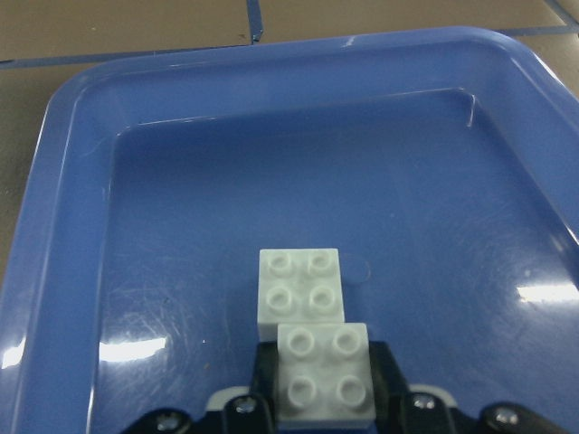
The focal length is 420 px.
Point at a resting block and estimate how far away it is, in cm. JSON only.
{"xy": [299, 284], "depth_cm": 16.1}
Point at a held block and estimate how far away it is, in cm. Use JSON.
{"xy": [324, 372], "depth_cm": 14.0}
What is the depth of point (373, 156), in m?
0.230
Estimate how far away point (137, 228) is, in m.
0.202
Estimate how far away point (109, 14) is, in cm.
32.5
